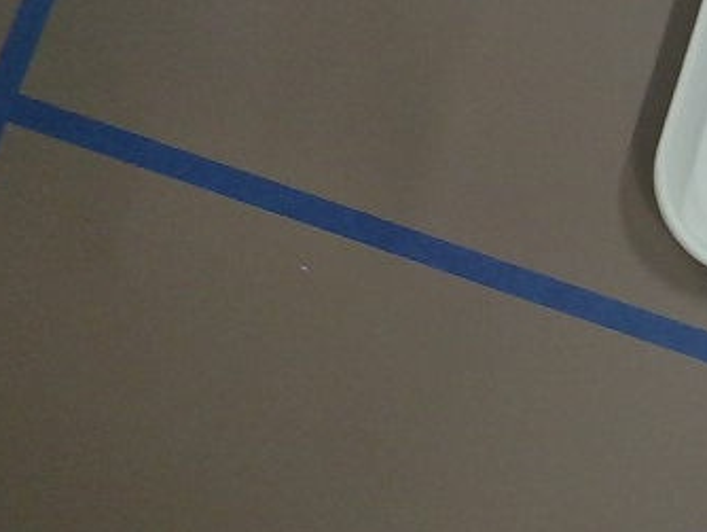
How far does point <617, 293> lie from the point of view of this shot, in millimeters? 328
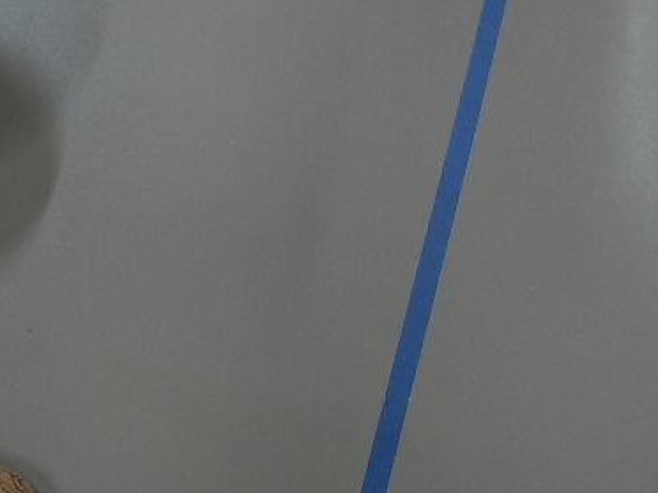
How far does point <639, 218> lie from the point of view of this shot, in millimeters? 351
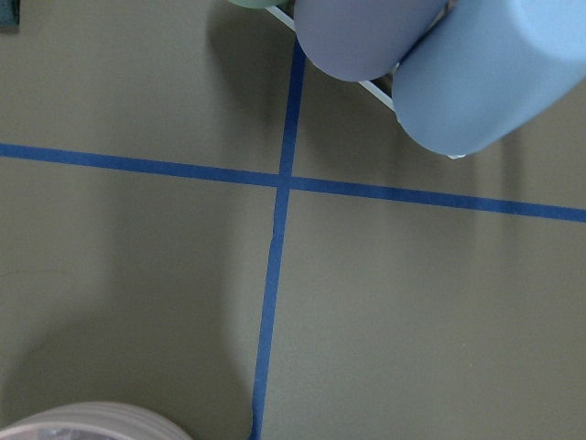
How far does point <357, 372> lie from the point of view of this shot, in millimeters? 336
